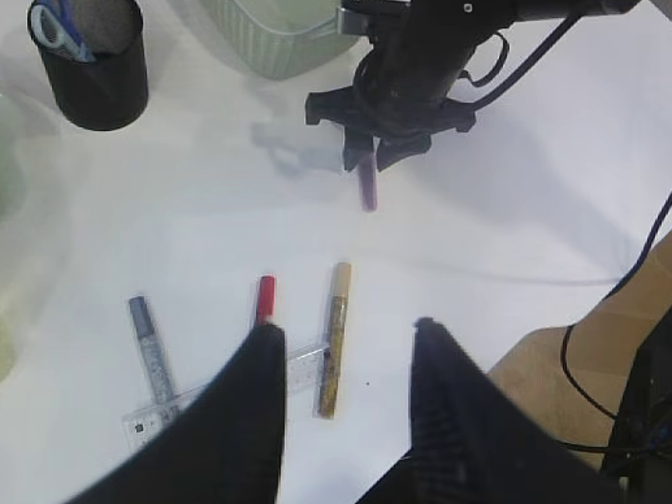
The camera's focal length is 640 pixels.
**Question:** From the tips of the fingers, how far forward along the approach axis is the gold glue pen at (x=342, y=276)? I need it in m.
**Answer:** 0.396

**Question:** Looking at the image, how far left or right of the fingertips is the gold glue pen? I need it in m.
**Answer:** 0.002 to the left

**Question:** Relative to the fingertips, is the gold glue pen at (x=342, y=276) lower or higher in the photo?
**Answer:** higher

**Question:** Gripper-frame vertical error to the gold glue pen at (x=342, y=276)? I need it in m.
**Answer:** 0.190 down

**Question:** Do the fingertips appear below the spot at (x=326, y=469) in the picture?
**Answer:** no

